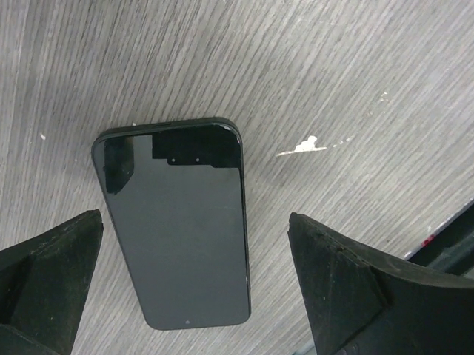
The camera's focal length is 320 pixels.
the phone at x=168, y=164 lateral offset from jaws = left by 0.5 inches
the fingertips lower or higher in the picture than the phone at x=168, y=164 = lower
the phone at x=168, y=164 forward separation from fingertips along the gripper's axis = 0.9 inches
